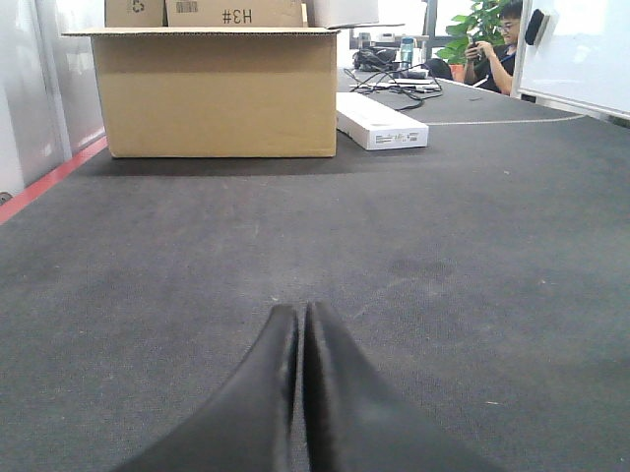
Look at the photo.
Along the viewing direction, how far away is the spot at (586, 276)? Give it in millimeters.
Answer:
512
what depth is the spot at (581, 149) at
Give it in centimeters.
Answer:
102.2
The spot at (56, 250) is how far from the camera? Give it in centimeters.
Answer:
58.3
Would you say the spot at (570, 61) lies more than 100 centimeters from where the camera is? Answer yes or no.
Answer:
Yes.
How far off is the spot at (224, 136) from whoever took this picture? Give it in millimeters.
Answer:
954
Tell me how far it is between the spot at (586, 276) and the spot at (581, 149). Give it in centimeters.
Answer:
61.6
